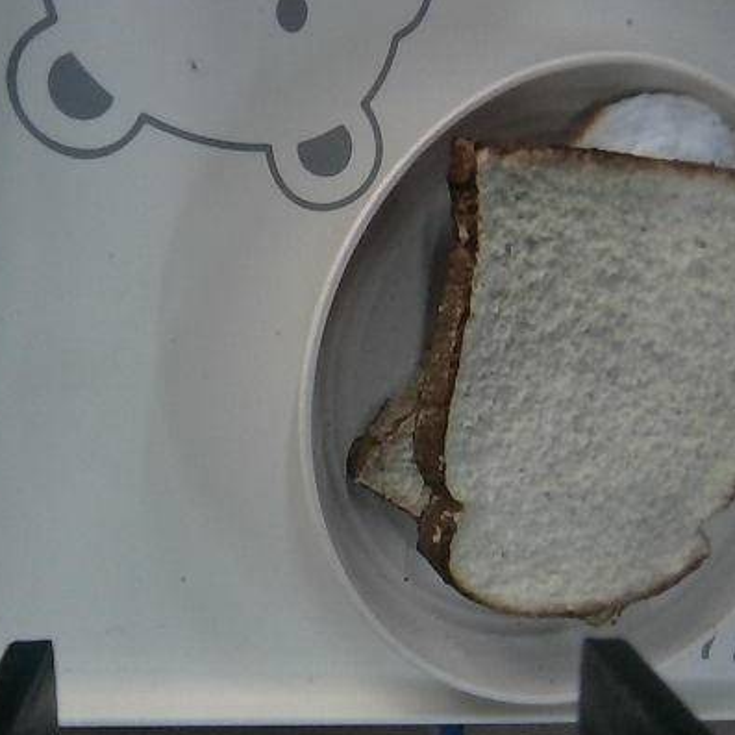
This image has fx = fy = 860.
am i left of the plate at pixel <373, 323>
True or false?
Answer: True
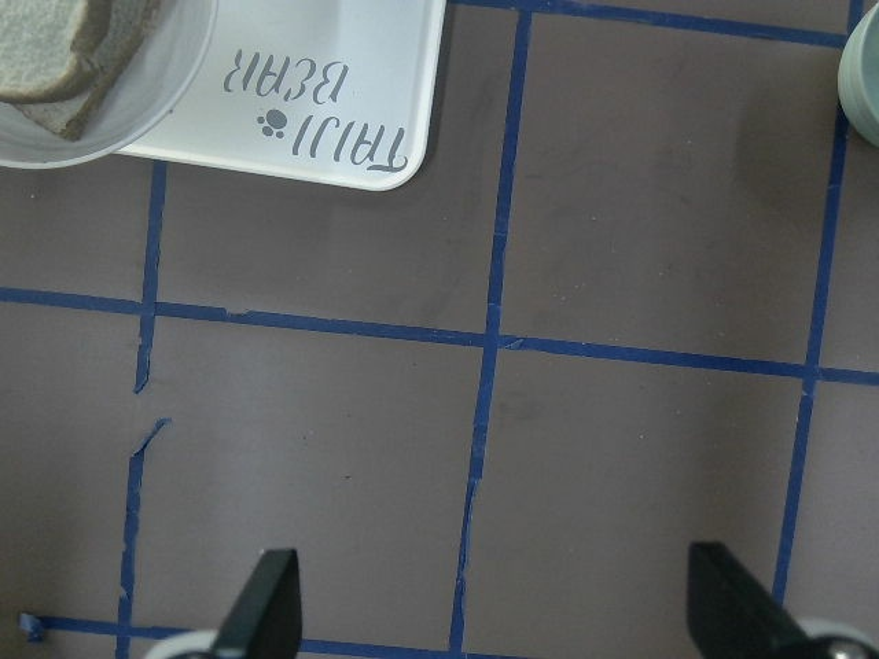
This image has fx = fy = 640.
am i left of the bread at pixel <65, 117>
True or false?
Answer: False
